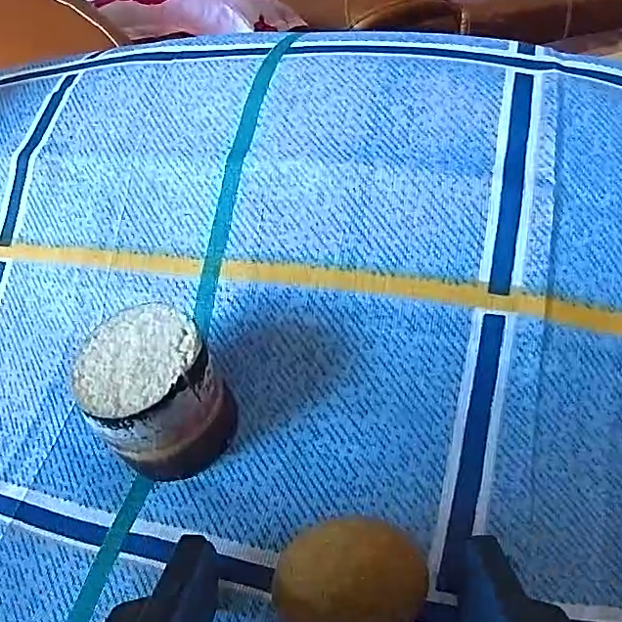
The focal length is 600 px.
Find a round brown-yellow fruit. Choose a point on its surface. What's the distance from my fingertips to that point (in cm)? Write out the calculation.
Where the fingertips would meet: at (337, 559), depth: about 12.9 cm
Round brown-yellow fruit: at (350, 583), depth: about 10.7 cm
Ahead = object depth - fingertip depth = 10.7 - 12.9 = -2.2 cm
Right of the fingertips: about 0.2 cm
Down from the fingertips: about -0.2 cm
Straight-line distance = sqrt(ahead^2 + right^2 + down^2) = sqrt((-2.2)^2 + 0.2^2 + (-0.2)^2) = 2.2 cm
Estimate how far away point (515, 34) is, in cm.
181.2
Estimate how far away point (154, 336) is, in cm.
13.2
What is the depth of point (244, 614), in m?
0.12
